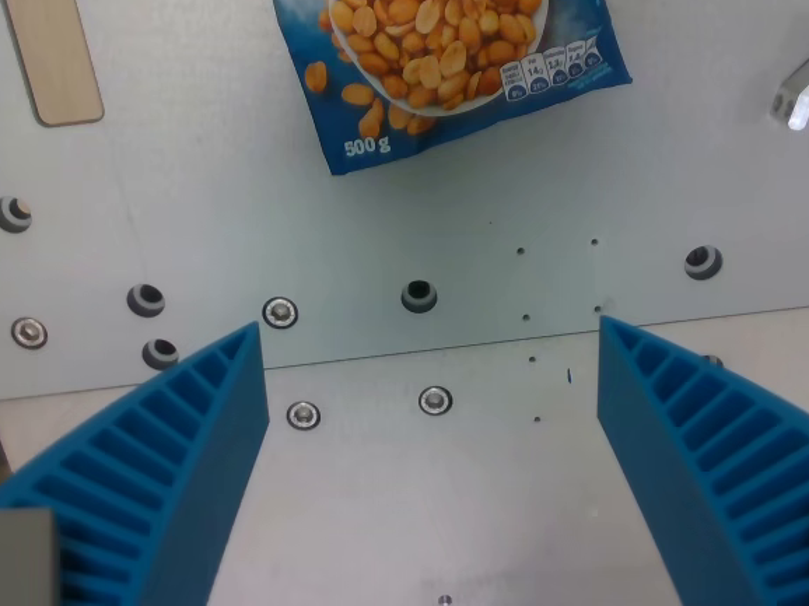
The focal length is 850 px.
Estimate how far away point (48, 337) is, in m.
0.434
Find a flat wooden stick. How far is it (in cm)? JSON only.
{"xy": [48, 25], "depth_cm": 36.9}
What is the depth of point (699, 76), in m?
0.381
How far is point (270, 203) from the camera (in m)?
0.404
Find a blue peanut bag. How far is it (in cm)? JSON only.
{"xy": [438, 38], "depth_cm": 34.8}
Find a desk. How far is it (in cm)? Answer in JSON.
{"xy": [755, 144], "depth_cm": 39.5}
